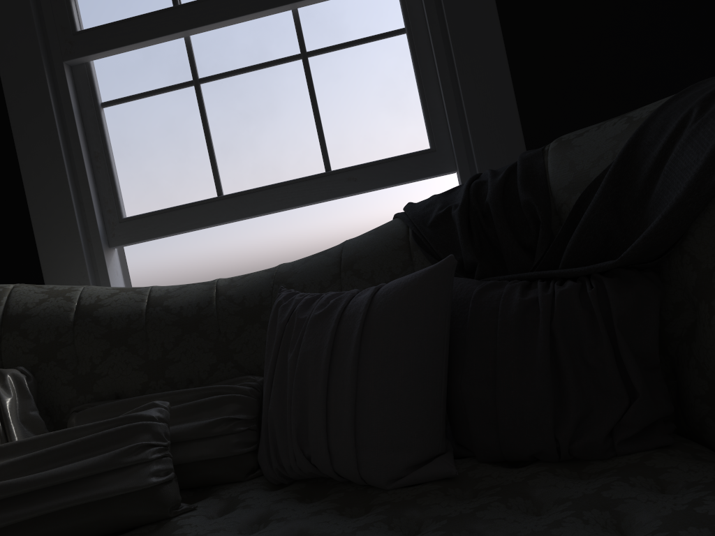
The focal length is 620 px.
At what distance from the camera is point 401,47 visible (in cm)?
230

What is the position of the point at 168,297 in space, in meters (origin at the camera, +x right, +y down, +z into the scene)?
(-0.56, 0.05, 1.83)

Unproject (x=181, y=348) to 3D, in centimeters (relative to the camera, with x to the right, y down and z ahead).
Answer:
(-49, 19, 172)

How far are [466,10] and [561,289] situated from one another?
1325 millimetres

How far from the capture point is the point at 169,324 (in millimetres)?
1757

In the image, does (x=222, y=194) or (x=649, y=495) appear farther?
(x=222, y=194)

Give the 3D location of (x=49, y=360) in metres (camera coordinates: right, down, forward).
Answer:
(-0.86, 0.22, 1.73)

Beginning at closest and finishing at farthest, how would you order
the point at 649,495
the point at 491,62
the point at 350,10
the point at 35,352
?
the point at 649,495, the point at 35,352, the point at 491,62, the point at 350,10

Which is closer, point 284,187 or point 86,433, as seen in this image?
point 86,433

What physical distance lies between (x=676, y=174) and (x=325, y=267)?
92 cm

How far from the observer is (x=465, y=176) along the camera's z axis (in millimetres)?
2211

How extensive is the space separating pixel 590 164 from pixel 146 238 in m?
1.66

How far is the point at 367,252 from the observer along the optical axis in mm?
1728

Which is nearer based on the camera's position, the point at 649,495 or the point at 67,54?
the point at 649,495

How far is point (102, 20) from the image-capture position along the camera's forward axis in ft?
7.71

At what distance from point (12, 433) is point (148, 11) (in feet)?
5.29

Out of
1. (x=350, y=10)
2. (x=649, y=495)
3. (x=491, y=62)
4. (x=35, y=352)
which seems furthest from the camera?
(x=350, y=10)

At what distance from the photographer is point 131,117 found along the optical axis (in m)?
2.40

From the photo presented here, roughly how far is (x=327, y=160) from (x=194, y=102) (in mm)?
568

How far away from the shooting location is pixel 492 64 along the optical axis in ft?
7.10

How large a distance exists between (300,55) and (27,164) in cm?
111

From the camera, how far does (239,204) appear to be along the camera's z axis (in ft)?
7.70

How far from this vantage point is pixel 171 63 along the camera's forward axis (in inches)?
93.8
